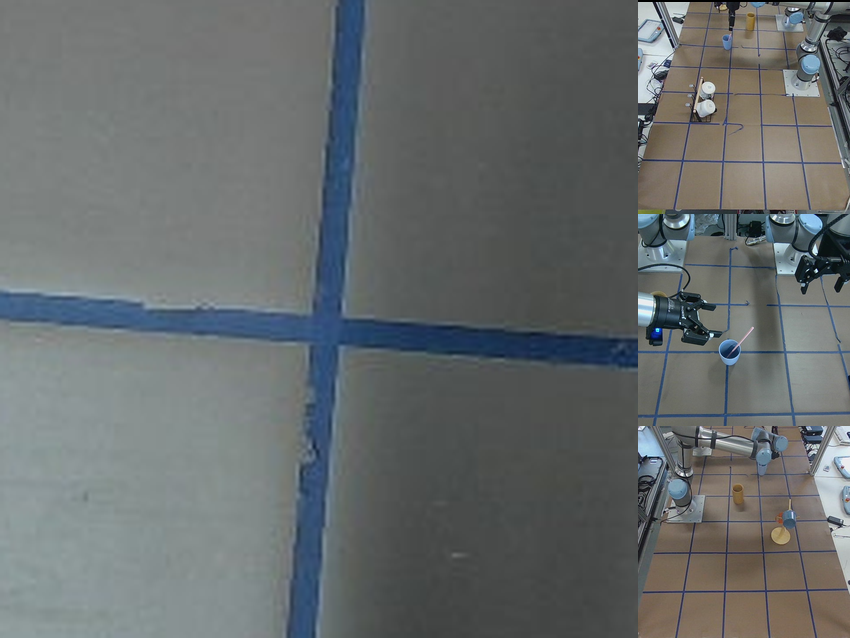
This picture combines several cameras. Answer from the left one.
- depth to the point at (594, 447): 21 inches
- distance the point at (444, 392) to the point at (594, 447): 2 inches
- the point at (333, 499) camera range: 21 inches
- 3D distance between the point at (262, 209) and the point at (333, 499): 4 inches
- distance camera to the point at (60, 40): 20 inches
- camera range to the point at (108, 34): 20 inches
